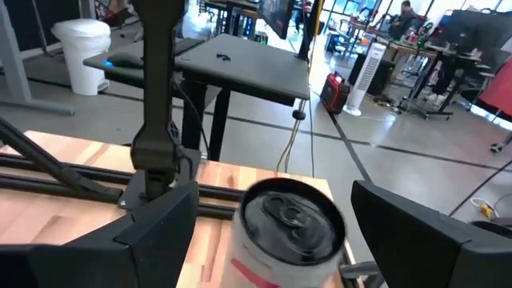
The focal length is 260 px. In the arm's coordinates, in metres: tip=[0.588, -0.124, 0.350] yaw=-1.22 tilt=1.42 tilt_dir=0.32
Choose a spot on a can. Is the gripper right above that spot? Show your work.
Can: pixel (289, 224)
Spot straight below the gripper: (265, 227)
Error right in the picture ≈ 0.011 m
Error up in the picture ≈ 0.002 m
Picture right, in the arm's axes = (cos(yaw), sin(yaw)) = (cos(-1.22), sin(-1.22)) = (0.344, -0.939)
Picture up, in the arm's axes = (-sin(yaw), cos(yaw)) = (0.939, 0.344)
Move = error right × picture right + error up × picture up = 0.011 × (0.344, -0.939) + 0.002 × (0.939, 0.344) = (0.006, -0.010) m
New position = tip + move = (0.588, -0.124) + (0.006, -0.010) = (0.594, -0.134) m
Distance to move = √(0.006² + (-0.010)²) = 0.012 m
Lined up (within 0.02 m)? 0.012 < 0.02, so yes
